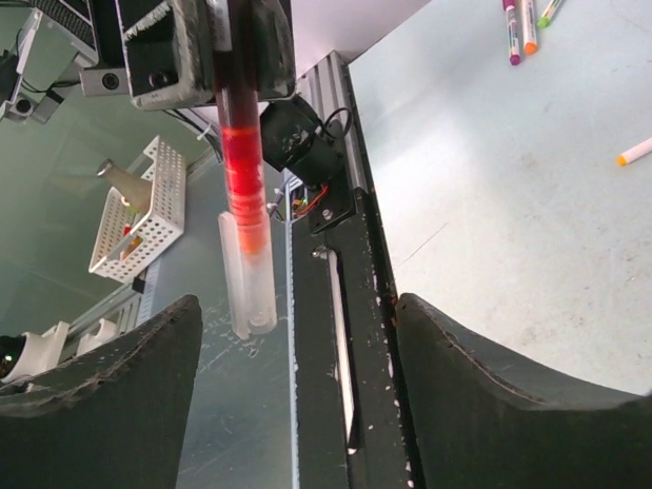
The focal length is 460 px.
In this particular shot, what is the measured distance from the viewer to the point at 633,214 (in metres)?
0.366

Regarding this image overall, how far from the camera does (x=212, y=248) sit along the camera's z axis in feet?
2.550

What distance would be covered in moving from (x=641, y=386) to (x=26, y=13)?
997 millimetres

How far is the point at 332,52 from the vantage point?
0.840 meters

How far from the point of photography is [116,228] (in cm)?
98.8

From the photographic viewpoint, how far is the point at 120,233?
98.8 cm

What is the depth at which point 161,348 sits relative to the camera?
0.104 metres

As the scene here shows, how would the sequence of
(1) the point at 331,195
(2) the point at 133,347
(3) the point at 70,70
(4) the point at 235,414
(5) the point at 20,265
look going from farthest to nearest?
(5) the point at 20,265 > (3) the point at 70,70 > (1) the point at 331,195 > (4) the point at 235,414 > (2) the point at 133,347

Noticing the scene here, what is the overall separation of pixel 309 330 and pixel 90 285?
4.577 feet

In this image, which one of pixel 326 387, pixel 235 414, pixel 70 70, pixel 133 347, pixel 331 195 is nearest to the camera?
pixel 133 347

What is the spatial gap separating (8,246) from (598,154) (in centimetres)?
167.3

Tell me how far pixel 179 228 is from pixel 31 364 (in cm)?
44.0

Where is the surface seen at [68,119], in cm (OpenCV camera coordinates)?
(-74.5, -36.2, 126.4)

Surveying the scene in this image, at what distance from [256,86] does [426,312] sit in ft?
0.226

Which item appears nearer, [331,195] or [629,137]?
[629,137]

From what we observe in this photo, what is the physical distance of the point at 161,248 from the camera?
88.3cm

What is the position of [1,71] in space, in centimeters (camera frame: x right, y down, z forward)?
(-51.4, -27.5, 68.3)

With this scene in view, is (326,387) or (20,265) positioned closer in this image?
(326,387)

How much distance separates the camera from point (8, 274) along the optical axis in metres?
1.516

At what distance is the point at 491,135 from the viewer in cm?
50.0

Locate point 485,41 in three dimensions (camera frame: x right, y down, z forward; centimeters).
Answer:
(19.9, -25.6, 58.0)

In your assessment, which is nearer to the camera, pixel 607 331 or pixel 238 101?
pixel 238 101

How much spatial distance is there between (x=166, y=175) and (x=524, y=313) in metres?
0.781
